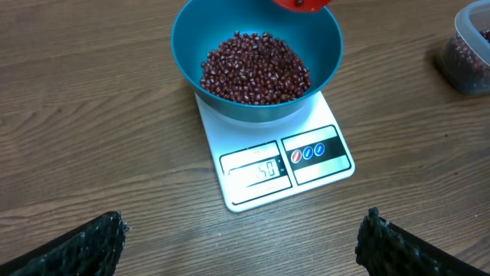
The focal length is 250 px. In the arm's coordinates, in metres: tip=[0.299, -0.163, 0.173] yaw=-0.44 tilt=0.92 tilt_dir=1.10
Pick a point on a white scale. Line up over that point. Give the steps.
White scale: at (279, 157)
Going straight down, the gripper lands at: (236, 248)
Gap right in the image ≈ 0.046 m
Gap up in the image ≈ 0.093 m
Image right, in the arm's axes = (cos(yaw), sin(yaw)) = (cos(-0.44), sin(-0.44)) = (0.905, -0.426)
Image up, in the arm's axes = (-sin(yaw), cos(yaw)) = (0.426, 0.905)
Move = gap right × image right + gap up × image up = 0.046 × (0.905, -0.426) + 0.093 × (0.426, 0.905) = (0.081, 0.065) m
New position = tip + move = (0.299, -0.163) + (0.081, 0.065) = (0.380, -0.098) m
Distance to move = √(0.081² + 0.065²) = 0.104 m
Lined up before the move (within 0.02 m)? 0.104 ≥ 0.02, so no
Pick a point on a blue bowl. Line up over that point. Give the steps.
Blue bowl: at (210, 19)
Going straight down, the gripper lands at: (236, 248)
Gap right in the image ≈ -0.037 m
Gap up in the image ≈ 0.239 m
Image right, in the arm's axes = (cos(yaw), sin(yaw)) = (cos(-0.44), sin(-0.44)) = (0.905, -0.426)
Image up, in the arm's axes = (-sin(yaw), cos(yaw)) = (0.426, 0.905)
Move = gap right × image right + gap up × image up = -0.037 × (0.905, -0.426) + 0.239 × (0.426, 0.905) = (0.068, 0.232) m
New position = tip + move = (0.299, -0.163) + (0.068, 0.232) = (0.367, 0.069) m
Distance to move = √(0.068² + 0.232²) = 0.242 m
Lined up before the move (within 0.02 m)? 0.242 ≥ 0.02, so no
